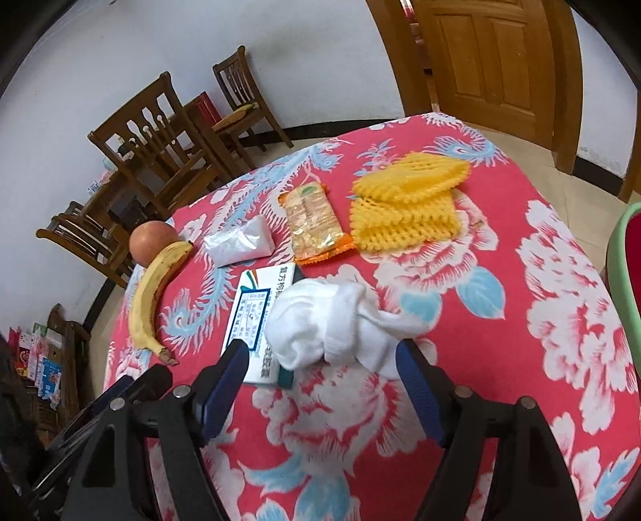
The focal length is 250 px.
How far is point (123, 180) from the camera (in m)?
0.753
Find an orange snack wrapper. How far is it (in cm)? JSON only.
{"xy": [315, 221], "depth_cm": 19.5}
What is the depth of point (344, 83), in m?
1.103
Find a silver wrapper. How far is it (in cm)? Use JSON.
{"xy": [238, 243], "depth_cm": 21.4}
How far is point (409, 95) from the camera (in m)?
0.960
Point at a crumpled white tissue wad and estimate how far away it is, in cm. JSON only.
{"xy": [333, 321], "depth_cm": 11.6}
